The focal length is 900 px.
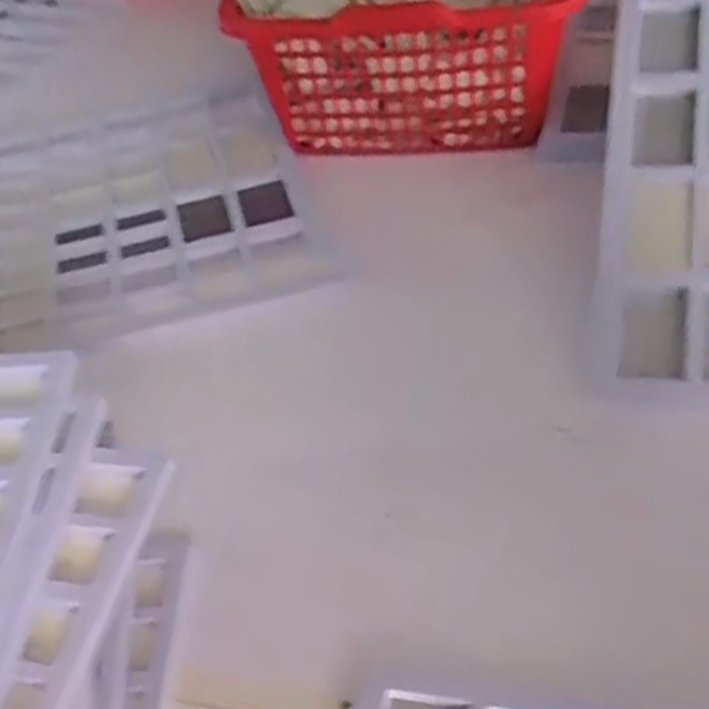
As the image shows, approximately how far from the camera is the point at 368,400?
29.03 inches

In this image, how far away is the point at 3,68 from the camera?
4.067 ft

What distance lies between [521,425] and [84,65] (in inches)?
31.67

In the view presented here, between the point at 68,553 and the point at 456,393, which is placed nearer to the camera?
the point at 68,553

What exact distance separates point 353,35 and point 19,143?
0.44 metres

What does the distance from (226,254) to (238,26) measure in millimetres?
205

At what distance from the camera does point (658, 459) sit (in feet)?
2.24

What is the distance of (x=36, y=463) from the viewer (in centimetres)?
57.3

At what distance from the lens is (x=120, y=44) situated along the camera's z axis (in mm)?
1243

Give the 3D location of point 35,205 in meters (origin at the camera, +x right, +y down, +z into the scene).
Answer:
(-0.340, -0.151, 1.011)

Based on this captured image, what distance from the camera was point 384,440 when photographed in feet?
2.43

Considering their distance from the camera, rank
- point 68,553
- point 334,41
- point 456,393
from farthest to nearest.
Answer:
point 334,41, point 456,393, point 68,553

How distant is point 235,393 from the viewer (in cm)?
76.6

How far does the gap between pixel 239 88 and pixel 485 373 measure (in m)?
0.56

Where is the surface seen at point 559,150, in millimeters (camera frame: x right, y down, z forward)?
(214, -204, 974)

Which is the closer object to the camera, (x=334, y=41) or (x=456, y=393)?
(x=456, y=393)

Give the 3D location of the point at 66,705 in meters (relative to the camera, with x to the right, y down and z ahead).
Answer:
(-0.165, 0.201, 0.492)

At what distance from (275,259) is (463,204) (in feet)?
0.65

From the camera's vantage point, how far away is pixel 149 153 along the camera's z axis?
42.29 inches

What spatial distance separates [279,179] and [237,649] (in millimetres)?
538

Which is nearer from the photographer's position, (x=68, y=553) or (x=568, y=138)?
(x=68, y=553)

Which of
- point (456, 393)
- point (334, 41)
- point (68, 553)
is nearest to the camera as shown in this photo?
point (68, 553)

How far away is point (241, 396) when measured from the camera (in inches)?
30.05
